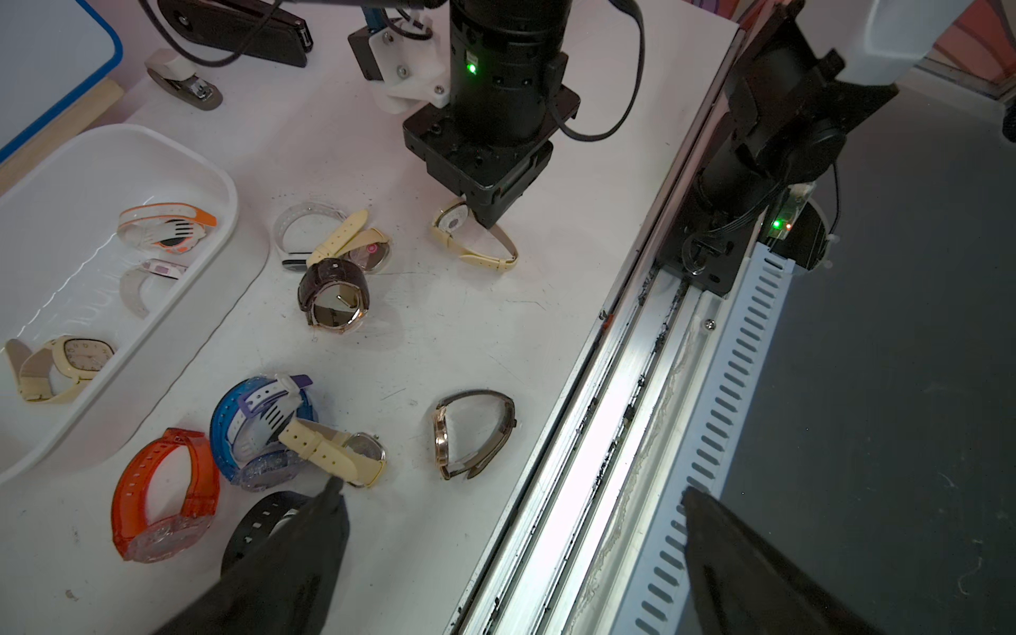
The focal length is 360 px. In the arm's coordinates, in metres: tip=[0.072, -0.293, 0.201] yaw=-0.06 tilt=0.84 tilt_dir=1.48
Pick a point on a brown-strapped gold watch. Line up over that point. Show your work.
Brown-strapped gold watch: pixel (472, 434)
Spot straight below the gripper: (501, 479)
Gap right in the picture ~ -0.023 m
Gap up in the picture ~ 0.031 m
Picture right, in the arm's axes = (cos(yaw), sin(yaw)) = (cos(-0.06), sin(-0.06)) = (0.998, -0.060)
Picture up, in the arm's axes = (-sin(yaw), cos(yaw)) = (0.060, 0.998)
Move = gap right * picture right + gap up * picture up = -0.023 * (0.998, -0.060) + 0.031 * (0.060, 0.998) = (-0.021, 0.032) m
Goal = tip + move = (0.072, -0.293) + (-0.021, 0.032) = (0.051, -0.261) m
Distance to move = sqrt((-0.021)**2 + 0.032**2) = 0.038 m
Lined up before moving (within 0.02 m)? 0.038 >= 0.02, so no
